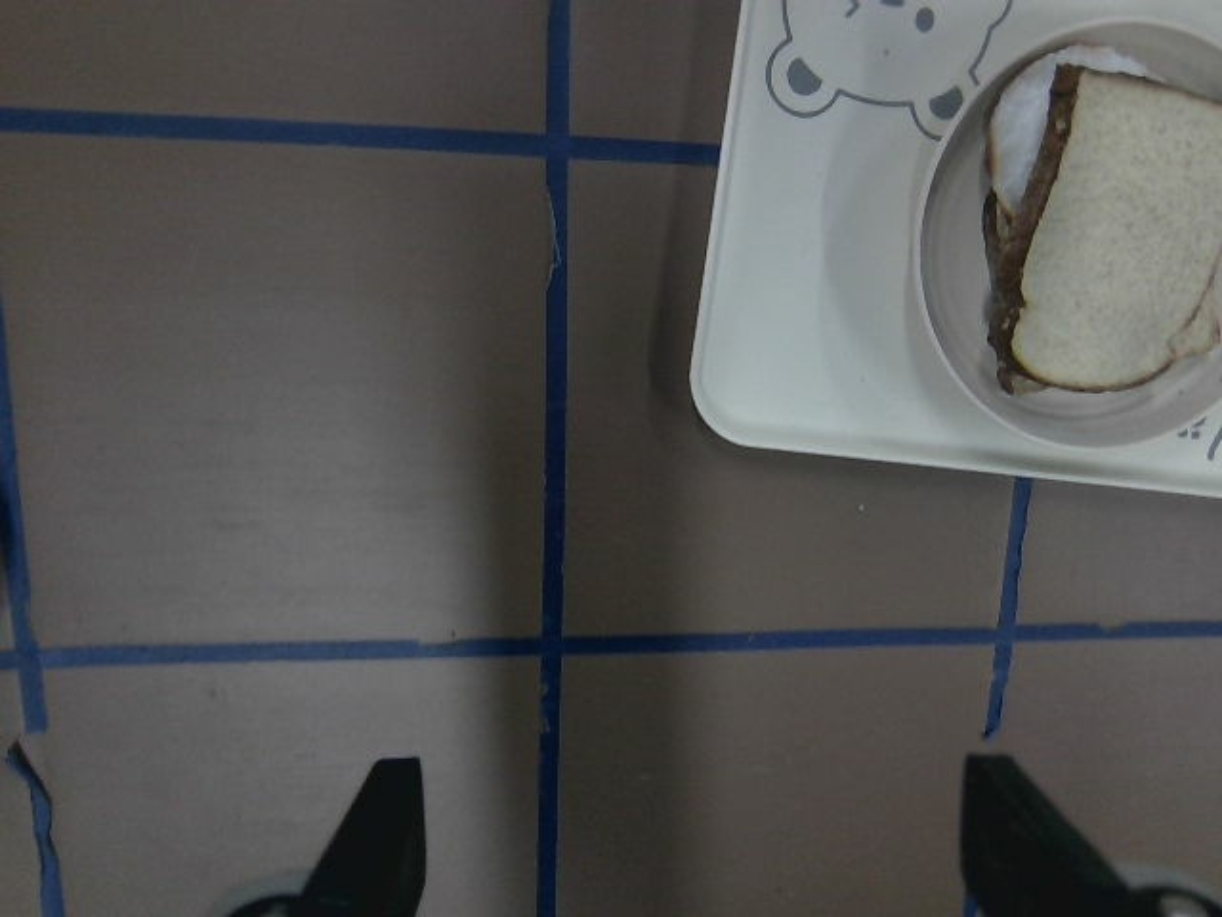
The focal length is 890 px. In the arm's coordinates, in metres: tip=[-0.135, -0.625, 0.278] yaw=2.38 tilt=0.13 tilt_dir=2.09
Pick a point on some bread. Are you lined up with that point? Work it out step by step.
Bread: at (1104, 253)
Going straight down, the gripper lands at: (576, 500)
Gap right in the image ≈ 0.233 m
Gap up in the image ≈ 0.108 m
Image right, in the arm's axes = (cos(yaw), sin(yaw)) = (cos(2.38), sin(2.38)) = (-0.724, 0.690)
Image up, in the arm's axes = (-sin(yaw), cos(yaw)) = (-0.690, -0.724)
Move = gap right * image right + gap up * image up = 0.233 * (-0.724, 0.690) + 0.108 * (-0.690, -0.724) = (-0.243, 0.083) m
Goal = tip + move = (-0.135, -0.625) + (-0.243, 0.083) = (-0.378, -0.542) m
Distance to move = sqrt((-0.243)^2 + 0.083^2) = 0.257 m
Lined up (within 0.02 m)? 0.257 >= 0.02, so no
